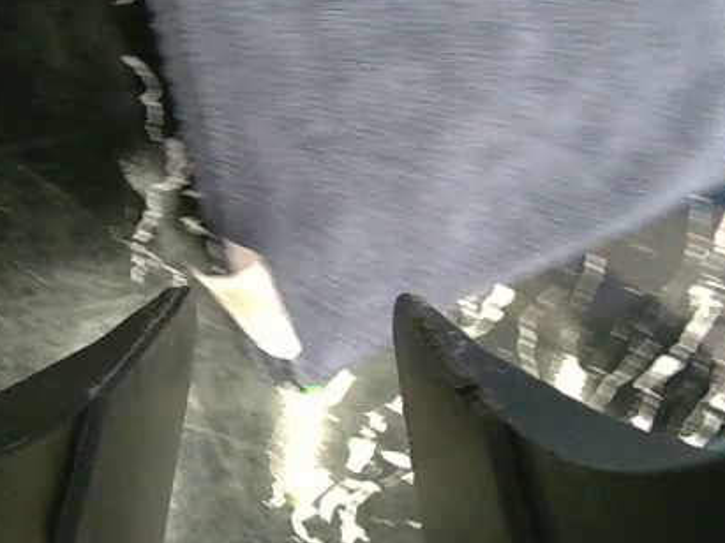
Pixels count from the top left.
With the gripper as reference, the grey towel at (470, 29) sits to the right.
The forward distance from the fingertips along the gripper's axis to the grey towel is 2.6 inches.
